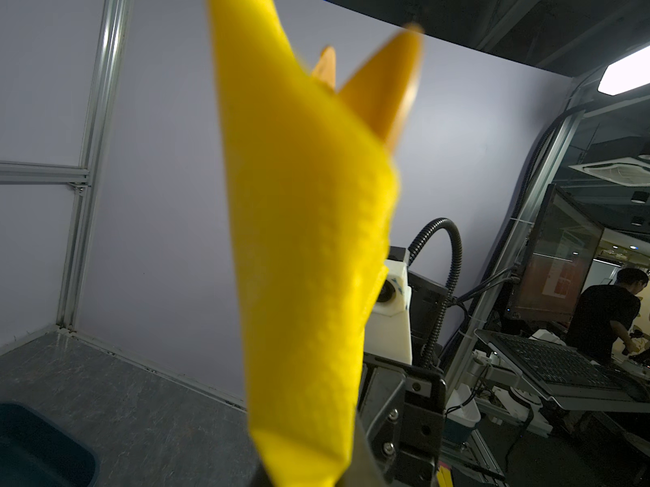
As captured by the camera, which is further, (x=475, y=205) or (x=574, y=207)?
(x=475, y=205)

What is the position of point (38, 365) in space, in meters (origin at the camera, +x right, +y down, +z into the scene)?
(-0.653, 0.259, 0.590)

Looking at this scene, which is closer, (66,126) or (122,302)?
(66,126)

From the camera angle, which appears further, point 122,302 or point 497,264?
point 122,302

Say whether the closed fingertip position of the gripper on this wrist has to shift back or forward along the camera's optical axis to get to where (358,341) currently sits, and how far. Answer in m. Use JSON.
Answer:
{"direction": "back", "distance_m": 0.029}

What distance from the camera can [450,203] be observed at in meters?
0.652

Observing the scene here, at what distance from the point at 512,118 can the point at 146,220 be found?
0.903 m

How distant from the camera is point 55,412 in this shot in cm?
51.5

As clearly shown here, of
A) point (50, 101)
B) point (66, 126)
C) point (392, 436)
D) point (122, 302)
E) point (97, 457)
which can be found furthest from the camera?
point (122, 302)

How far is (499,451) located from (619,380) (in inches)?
25.76

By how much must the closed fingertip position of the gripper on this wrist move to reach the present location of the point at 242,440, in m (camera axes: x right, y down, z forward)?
(-0.181, 0.366, 0.519)

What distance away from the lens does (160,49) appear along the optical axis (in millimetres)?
627

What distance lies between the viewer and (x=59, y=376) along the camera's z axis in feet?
1.911

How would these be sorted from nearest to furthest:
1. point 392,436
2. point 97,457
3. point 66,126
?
point 392,436 → point 97,457 → point 66,126

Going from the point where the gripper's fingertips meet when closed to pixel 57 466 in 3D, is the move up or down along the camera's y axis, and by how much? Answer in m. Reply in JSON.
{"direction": "down", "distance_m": 0.294}

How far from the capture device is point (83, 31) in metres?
0.565

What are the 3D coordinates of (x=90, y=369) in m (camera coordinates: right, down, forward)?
(-0.562, 0.284, 0.628)

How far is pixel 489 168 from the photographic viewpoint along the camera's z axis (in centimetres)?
63.6

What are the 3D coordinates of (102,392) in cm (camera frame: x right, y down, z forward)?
(-49.9, 31.2, 59.0)

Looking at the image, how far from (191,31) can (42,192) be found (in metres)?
0.490

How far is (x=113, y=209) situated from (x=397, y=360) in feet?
2.653

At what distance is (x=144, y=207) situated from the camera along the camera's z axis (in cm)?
68.9

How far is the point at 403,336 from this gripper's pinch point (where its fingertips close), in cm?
11.3

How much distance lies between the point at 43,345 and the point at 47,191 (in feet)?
1.162

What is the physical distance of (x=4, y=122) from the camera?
1.579 feet

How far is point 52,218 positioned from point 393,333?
2.772 ft

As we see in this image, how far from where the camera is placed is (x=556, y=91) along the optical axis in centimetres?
60.3
